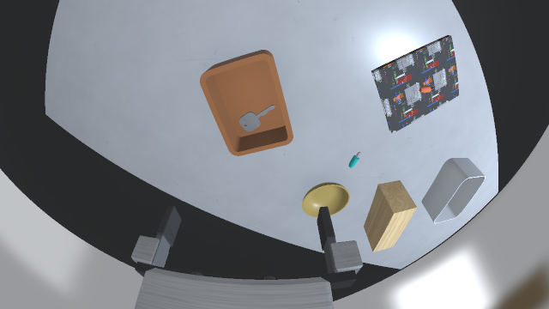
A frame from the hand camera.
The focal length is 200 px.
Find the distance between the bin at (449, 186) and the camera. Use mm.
around 354 millimetres

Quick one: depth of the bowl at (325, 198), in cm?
around 40.7 centimetres

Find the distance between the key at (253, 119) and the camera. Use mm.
around 295 millimetres

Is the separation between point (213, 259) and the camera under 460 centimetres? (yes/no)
yes

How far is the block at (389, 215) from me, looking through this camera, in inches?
around 13.8 inches

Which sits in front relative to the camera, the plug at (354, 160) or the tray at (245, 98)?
the tray

